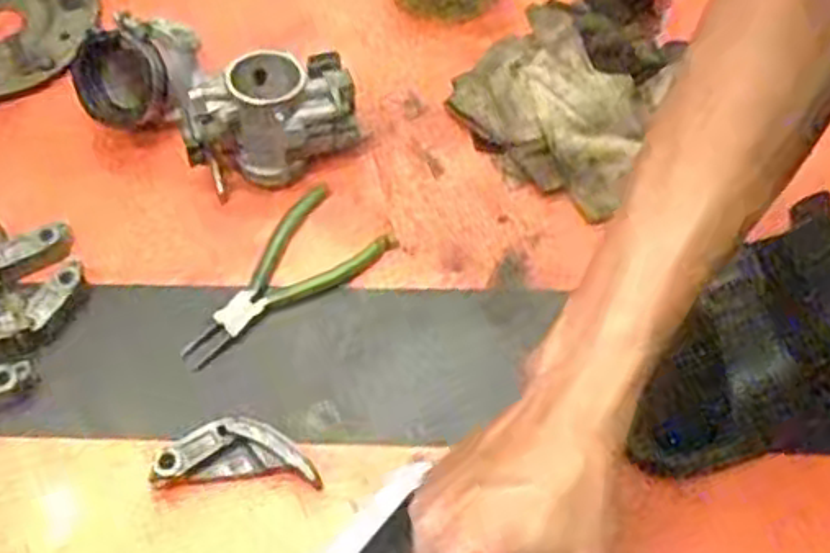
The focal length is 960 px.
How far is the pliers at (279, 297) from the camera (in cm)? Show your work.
Edges: (182, 356), (394, 238)
True span across the line of sight ≈ 14.4 cm
Apparent span = sqrt((394 - 182)^2 + (356 - 238)^2) = 243 px
Depth = focal length * true span / apparent span = 960 * 14.4 / 243 = 56.9 cm
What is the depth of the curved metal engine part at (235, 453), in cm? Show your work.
Edges: (148, 474), (320, 476)
True span across the line of sight ≈ 9.2 cm
Apparent span = sqrt((320 - 148)^2 + (476 - 474)^2) = 172 px
Depth = focal length * true span / apparent span = 960 * 9.2 / 172 = 51.3 cm
